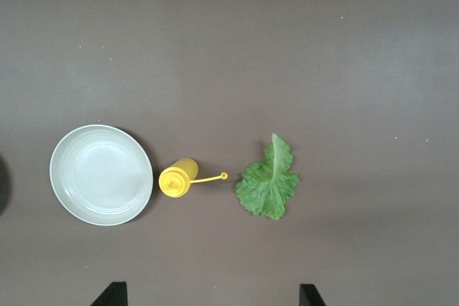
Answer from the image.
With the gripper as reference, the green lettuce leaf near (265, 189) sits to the right.
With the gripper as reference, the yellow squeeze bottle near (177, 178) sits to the left.
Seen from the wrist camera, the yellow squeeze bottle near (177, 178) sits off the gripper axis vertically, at 0.035 m up.
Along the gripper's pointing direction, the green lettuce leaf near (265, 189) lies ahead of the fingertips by 0.418 m.
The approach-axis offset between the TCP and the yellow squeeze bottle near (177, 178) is 0.277 m.
